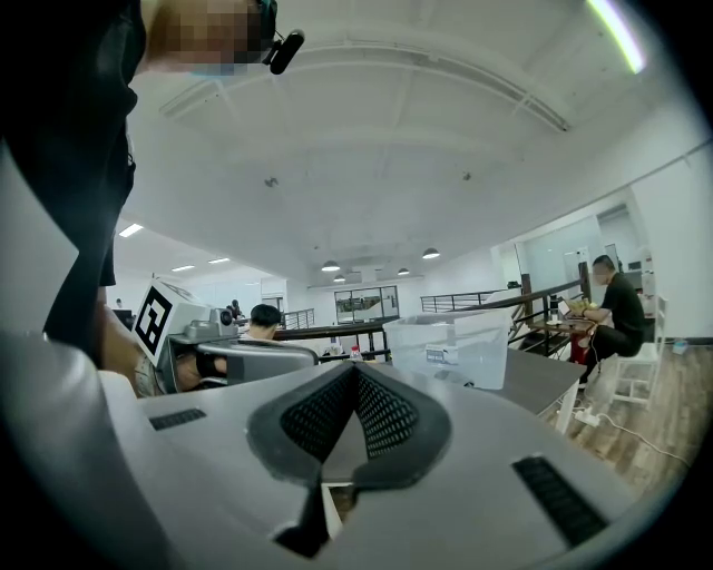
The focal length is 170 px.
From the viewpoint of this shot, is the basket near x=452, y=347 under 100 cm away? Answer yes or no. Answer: yes
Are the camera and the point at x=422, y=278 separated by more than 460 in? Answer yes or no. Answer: no
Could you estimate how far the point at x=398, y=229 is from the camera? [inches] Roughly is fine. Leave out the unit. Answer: 212
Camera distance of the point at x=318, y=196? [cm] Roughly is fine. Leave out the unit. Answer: 342
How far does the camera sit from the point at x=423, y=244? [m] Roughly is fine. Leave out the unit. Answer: 6.39
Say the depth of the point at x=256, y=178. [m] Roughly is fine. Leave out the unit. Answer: 2.48
